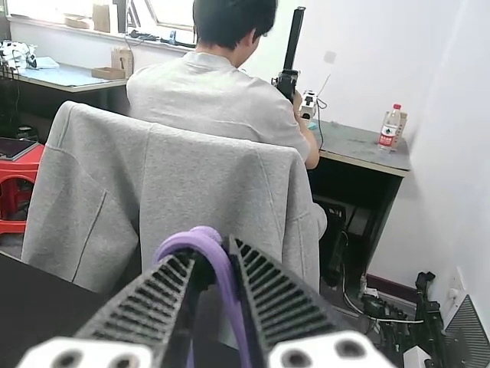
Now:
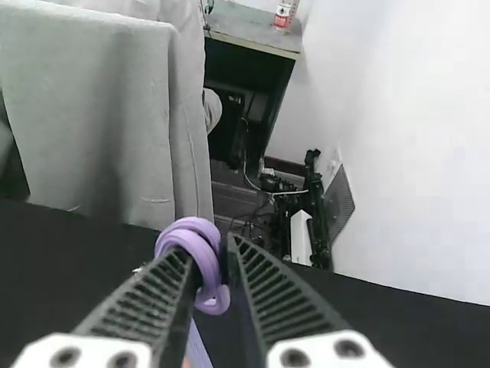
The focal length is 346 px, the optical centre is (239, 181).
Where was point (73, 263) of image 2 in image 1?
out of view
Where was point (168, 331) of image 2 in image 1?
on the gripper
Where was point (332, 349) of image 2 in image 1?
on the gripper
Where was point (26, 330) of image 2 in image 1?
out of view
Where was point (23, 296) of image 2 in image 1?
out of view
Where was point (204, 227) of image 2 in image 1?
moved
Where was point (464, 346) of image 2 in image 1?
out of view
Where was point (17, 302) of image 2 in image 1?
out of view
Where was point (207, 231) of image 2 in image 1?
moved
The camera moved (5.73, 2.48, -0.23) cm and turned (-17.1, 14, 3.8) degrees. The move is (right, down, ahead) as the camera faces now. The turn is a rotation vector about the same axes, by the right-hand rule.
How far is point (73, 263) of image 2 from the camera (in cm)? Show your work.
In image 1: out of view, so can't triangulate
Estimated depth ≈ 45.5 cm
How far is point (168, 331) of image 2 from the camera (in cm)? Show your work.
In image 1: it moves with the camera, so can't triangulate
Estimated depth ≈ 8.4 cm
